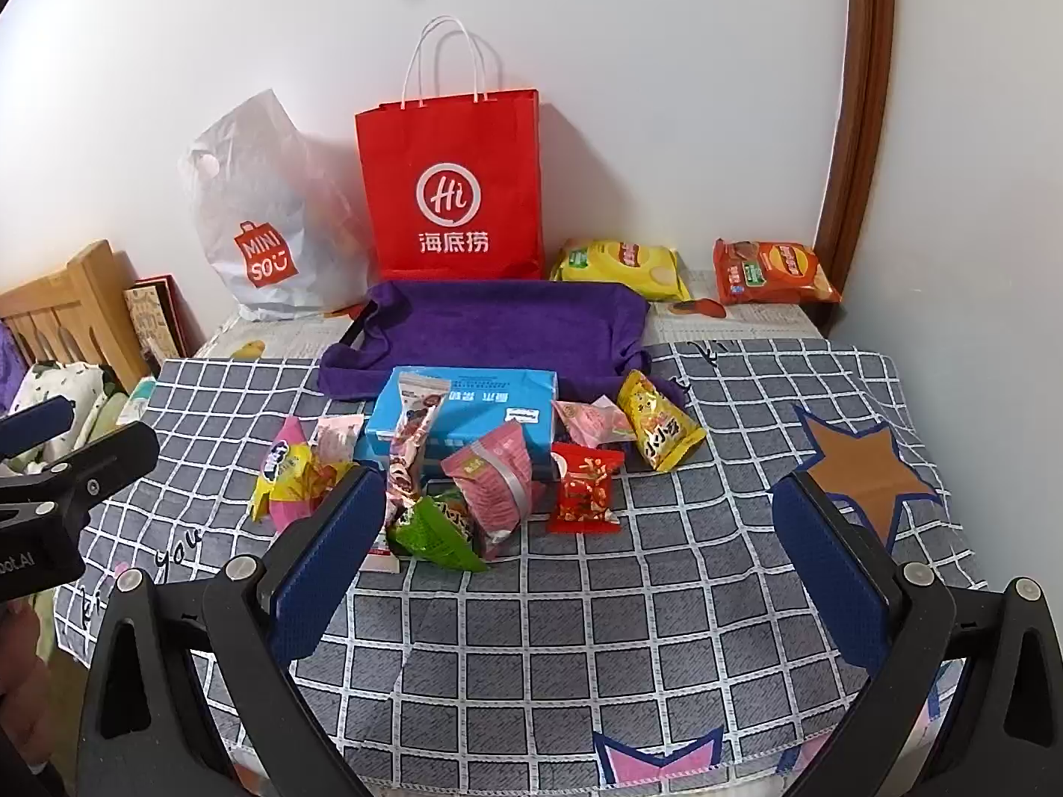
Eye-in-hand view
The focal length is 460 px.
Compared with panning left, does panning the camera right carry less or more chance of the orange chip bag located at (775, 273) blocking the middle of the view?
more
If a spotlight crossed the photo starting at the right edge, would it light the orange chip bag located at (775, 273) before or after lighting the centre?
before
